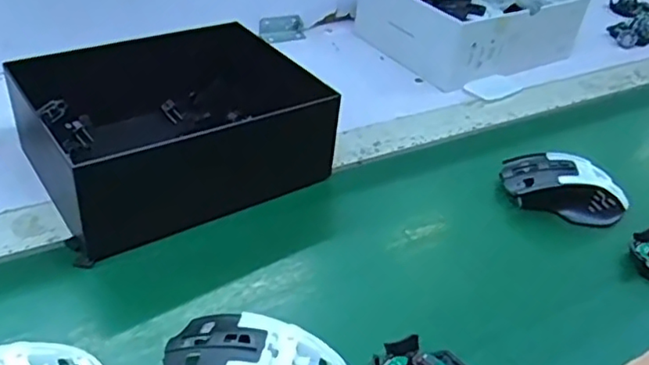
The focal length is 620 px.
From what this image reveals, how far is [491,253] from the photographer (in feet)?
1.728

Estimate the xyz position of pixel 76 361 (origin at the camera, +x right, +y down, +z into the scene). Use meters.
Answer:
(-0.153, 0.111, 0.381)

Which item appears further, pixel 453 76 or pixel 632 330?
pixel 453 76

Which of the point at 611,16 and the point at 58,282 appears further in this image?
the point at 611,16

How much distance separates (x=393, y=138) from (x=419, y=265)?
17.7 centimetres

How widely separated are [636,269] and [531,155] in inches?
5.61

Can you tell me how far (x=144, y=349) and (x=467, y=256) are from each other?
268 mm

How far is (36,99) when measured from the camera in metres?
0.552

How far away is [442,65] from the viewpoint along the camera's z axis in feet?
2.435

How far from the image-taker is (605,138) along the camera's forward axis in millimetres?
680

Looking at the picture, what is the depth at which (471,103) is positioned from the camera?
723mm

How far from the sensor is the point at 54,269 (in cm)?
45.3

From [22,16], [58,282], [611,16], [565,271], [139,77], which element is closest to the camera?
[58,282]

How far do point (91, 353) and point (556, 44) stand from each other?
715 mm

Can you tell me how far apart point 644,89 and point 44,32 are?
2.724 feet

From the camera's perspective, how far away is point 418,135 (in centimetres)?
65.1

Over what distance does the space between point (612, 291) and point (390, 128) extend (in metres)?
0.268

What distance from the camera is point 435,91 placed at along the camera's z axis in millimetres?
740

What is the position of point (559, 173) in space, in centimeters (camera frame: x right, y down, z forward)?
(21.1, -0.9, 56.2)

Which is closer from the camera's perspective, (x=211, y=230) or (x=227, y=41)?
(x=211, y=230)

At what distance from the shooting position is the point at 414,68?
773 millimetres

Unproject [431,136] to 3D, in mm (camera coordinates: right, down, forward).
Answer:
(112, -49, 653)

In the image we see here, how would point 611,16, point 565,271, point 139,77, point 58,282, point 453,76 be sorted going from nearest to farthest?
point 58,282
point 565,271
point 139,77
point 453,76
point 611,16
